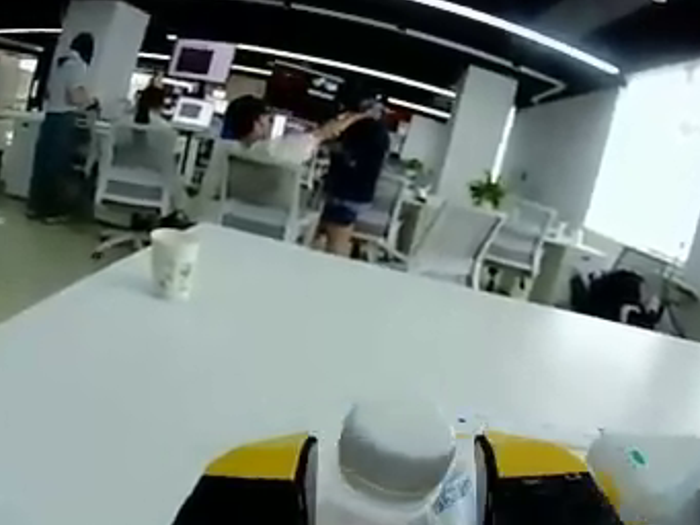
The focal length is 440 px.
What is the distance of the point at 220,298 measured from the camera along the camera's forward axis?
60.0cm

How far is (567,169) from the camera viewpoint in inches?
182.01

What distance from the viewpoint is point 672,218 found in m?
2.772

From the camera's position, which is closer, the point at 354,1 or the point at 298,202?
the point at 298,202

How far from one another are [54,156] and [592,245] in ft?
15.313

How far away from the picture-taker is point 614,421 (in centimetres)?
47.8

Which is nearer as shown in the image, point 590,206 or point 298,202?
point 298,202

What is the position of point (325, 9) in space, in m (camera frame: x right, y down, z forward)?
(-0.339, -3.003, 4.534)

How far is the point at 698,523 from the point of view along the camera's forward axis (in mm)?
89

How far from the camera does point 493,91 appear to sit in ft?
16.228

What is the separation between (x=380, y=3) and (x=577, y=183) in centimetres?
308.2

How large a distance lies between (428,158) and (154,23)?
416.0cm

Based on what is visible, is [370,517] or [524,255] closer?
[370,517]

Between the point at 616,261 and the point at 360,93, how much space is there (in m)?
2.119

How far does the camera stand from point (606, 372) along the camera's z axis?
0.650 meters

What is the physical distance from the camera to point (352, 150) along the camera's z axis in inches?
99.33

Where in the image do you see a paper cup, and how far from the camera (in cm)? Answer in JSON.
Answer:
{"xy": [171, 261], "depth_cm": 53.2}

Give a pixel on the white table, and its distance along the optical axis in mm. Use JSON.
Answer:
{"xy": [74, 427], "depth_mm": 275}

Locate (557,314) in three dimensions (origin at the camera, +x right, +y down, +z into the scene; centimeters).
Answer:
(49.7, 12.8, 95.6)
